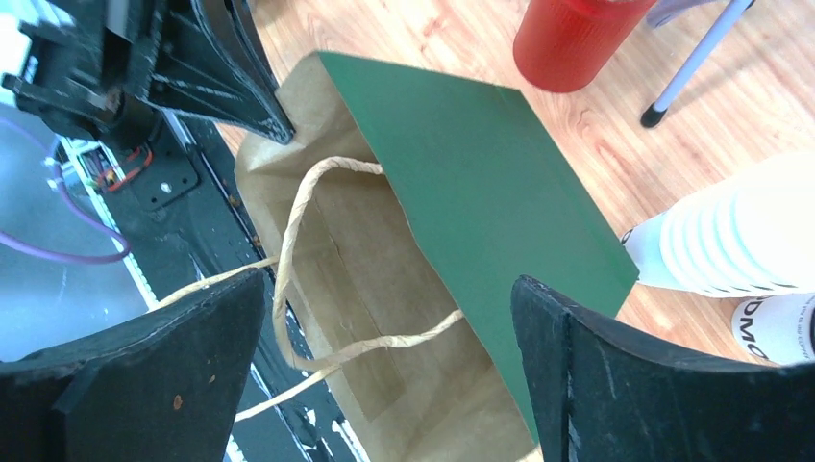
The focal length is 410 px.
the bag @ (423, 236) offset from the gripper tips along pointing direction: 41mm
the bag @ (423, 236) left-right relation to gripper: right
